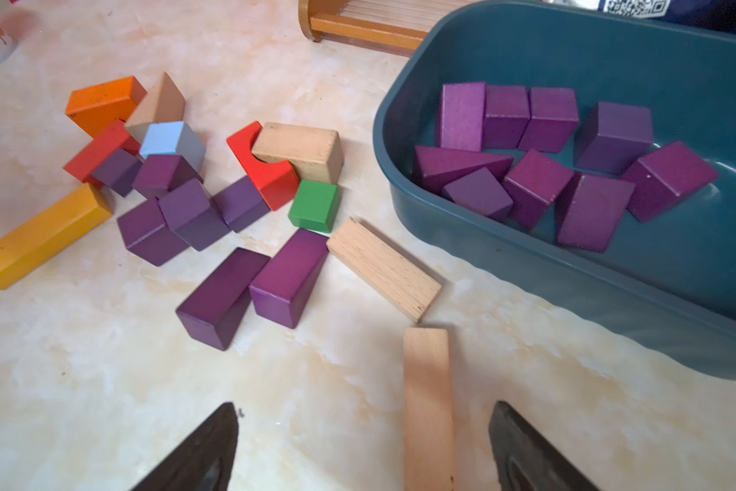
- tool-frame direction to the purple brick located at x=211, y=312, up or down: down
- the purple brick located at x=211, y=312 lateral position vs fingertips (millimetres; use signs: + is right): -91
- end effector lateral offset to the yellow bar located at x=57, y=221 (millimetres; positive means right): -235
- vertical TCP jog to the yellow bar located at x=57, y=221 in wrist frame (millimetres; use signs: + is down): -7
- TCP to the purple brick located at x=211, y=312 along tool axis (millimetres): 80
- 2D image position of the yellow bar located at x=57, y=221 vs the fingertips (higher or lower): higher
